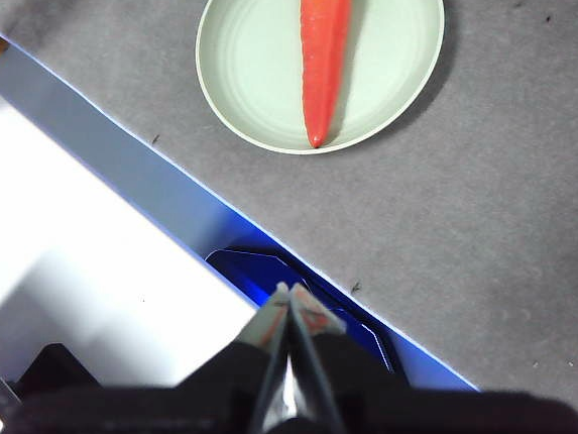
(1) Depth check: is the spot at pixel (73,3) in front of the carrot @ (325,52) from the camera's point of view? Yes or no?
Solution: No.
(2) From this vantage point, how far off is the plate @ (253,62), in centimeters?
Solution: Approximately 39.1 centimeters.
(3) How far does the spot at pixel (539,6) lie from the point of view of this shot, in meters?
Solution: Approximately 0.341 meters.
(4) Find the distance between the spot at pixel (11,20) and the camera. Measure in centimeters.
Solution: Approximately 46.8 centimeters.
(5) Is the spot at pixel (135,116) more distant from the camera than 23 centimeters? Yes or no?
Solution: Yes.
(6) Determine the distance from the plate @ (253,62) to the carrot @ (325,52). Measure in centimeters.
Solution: Approximately 7.6 centimeters.
